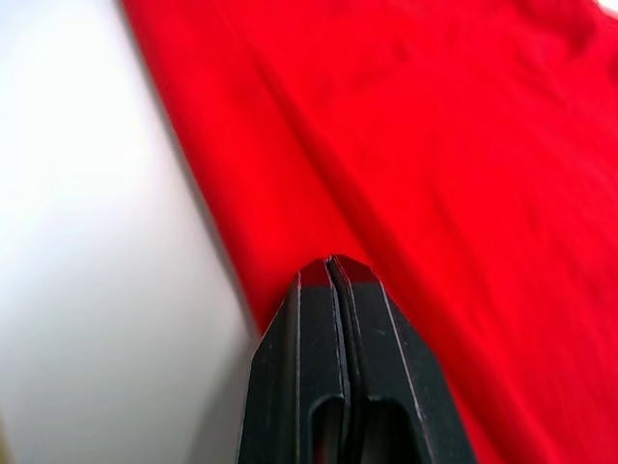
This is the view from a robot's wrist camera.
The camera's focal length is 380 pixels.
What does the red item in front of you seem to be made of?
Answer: It seems to be made of soft fabric.
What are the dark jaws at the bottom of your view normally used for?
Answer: They are normally used for gripping and picking up objects.
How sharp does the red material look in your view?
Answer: It looks blurry and out of focus.
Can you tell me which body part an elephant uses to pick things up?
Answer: An elephant uses its trunk to pick things up.
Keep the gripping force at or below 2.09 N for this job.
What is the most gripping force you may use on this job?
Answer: 2.09 N
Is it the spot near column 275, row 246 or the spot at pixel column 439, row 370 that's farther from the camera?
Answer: spot near column 275, row 246
